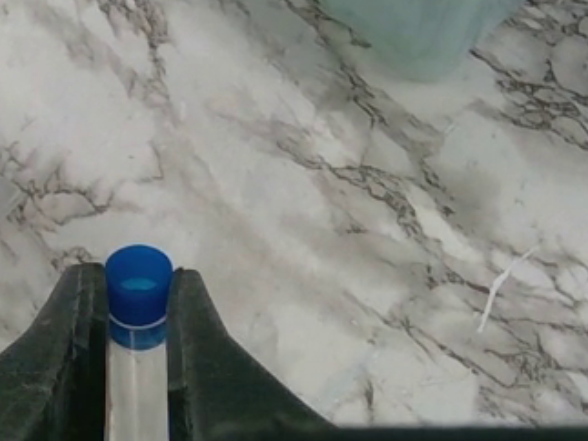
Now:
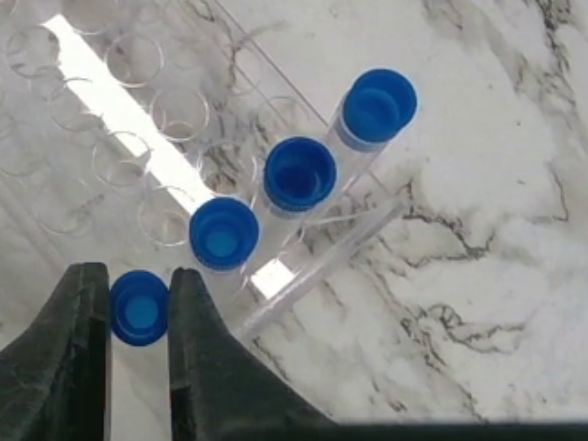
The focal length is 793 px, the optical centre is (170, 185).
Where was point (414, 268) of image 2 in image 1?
[59, 225]
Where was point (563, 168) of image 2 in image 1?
[160, 143]
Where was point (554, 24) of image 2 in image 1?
[155, 44]
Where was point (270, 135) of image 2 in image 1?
out of view
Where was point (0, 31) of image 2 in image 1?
out of view
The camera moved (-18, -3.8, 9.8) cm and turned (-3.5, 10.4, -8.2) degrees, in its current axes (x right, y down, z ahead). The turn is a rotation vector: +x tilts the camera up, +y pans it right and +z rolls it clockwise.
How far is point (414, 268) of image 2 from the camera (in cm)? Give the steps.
In image 1: (59, 225)
Lens distortion: small
Without the rotation = (59, 225) rotated by (3.5, -10.4, 8.2) degrees = (-94, 150)
Shift in x = -94 - 414 = -508 px
Pixels from centre = -94 - 170 = -264 px
Depth = (focal length · move right - pixels from centre · move ahead) / shift = (793 · (-18) - (-264) · 9.8) / (-508) = (-14274 - (-2587.2)) / (-508) = -11686.8 / (-508) = 23.0 cm
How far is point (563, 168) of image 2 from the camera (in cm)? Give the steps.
In image 1: (160, 143)
Lens distortion: small
Without the rotation = (160, 143) rotated by (3.5, -10.4, 8.2) degrees = (24, 82)
Shift in x = 24 - 563 = -539 px
Pixels from centre = 24 - 170 = -146 px
Depth = (focal length · move right - pixels from centre · move ahead) / shift = (793 · (-18) - (-146) · 9.8) / (-539) = (-14274 - (-1430.8)) / (-539) = -12843.2 / (-539) = 23.8 cm
